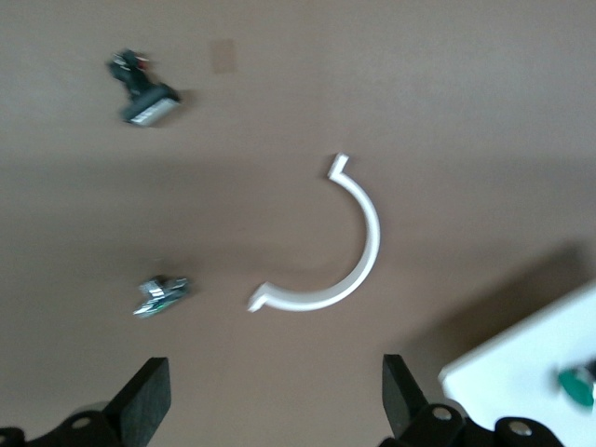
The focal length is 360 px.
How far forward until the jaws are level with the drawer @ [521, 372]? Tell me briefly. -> Still 0.19 m.
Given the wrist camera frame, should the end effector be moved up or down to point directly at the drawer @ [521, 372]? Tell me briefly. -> Down, in the image.
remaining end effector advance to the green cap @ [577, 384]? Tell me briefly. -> I'd say 0.19 m.
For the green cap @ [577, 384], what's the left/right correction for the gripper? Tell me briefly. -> Roughly 0.29 m right.
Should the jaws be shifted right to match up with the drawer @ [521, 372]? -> yes
